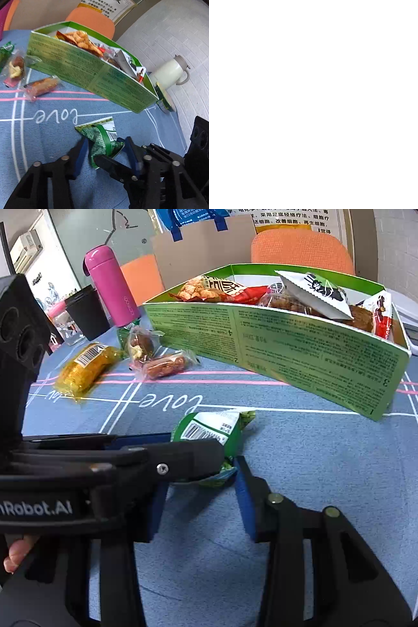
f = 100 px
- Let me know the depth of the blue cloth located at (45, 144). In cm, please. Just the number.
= 9.3
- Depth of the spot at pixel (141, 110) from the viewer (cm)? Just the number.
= 22.9
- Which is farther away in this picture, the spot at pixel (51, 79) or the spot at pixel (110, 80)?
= spot at pixel (110, 80)
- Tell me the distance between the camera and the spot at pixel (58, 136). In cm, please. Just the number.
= 11.0
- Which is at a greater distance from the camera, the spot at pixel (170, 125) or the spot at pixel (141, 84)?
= spot at pixel (170, 125)
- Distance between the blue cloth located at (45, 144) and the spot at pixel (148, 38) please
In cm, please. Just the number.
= 93.3
